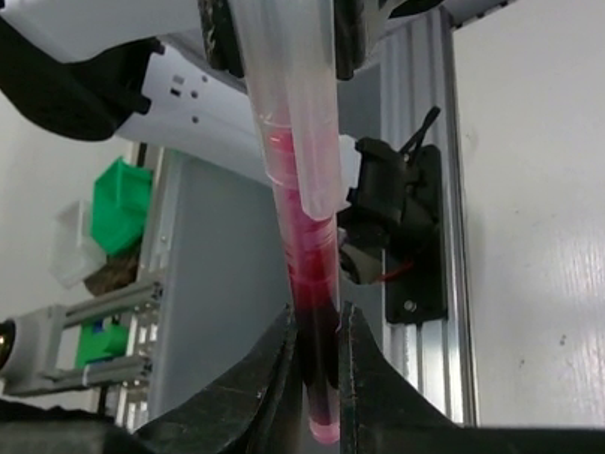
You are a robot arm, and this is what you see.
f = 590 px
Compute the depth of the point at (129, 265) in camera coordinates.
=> About 1268 mm
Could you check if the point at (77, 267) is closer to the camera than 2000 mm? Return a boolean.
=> True
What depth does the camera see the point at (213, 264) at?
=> About 870 mm
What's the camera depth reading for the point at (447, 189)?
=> About 623 mm
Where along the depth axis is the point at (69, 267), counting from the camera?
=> About 1349 mm
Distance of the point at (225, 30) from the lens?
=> About 76 mm
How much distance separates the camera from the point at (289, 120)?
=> About 88 mm
